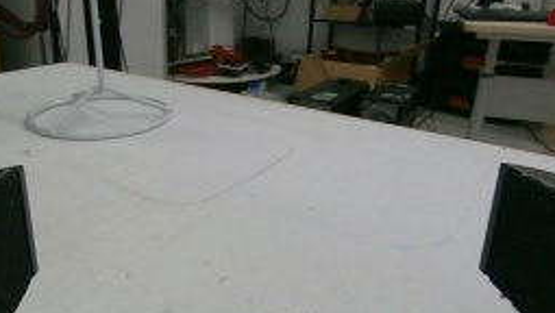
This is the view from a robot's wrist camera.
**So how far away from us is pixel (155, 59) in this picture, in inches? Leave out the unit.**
102.7

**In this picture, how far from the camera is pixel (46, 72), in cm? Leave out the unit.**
62.2

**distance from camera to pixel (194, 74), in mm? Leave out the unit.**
3034

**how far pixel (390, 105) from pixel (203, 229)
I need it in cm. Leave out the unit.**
160.0

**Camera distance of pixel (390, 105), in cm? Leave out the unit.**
178.3

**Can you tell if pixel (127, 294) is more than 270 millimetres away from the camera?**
Nope.

